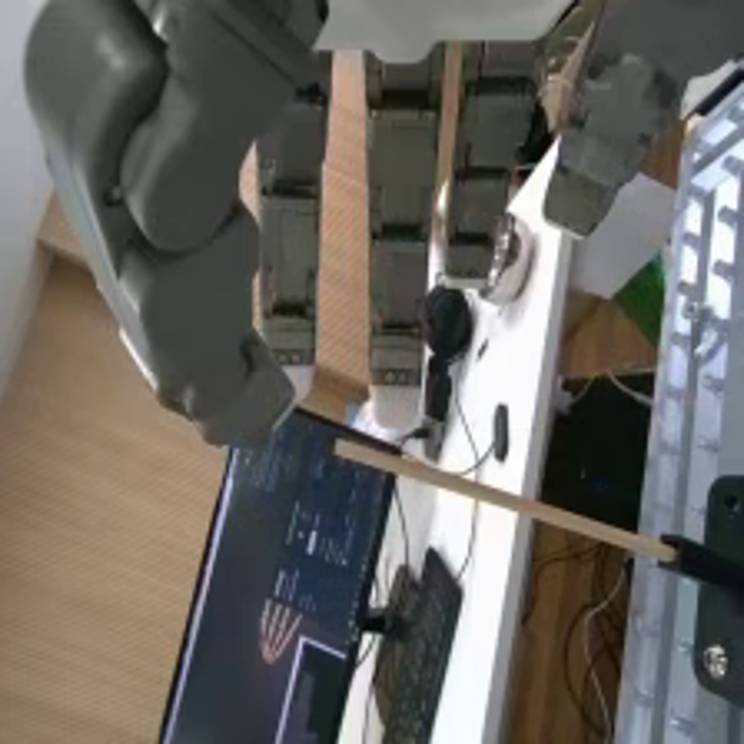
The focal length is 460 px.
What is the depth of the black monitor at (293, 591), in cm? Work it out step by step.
Physical span ~ 31.4 cm
Edge pixels: (204, 570), (365, 609)
Span in pixels = sqrt((365 - 204)**2 + (609 - 570)**2) = 166 px
Distance from the camera = focal length * physical span / span in pixels = 460 * 31.4 / 166 = 87.0 cm
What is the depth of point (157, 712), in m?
2.282
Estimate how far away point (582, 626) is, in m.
1.429
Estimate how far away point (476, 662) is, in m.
0.554
